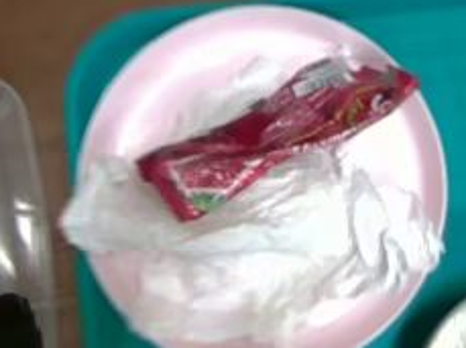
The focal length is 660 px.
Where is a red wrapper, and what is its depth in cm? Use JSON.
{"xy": [334, 98], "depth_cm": 33.6}
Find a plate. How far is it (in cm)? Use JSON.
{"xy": [190, 62], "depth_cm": 35.7}
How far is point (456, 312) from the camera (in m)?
0.331
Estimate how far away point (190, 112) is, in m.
0.354
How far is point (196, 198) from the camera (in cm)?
30.9
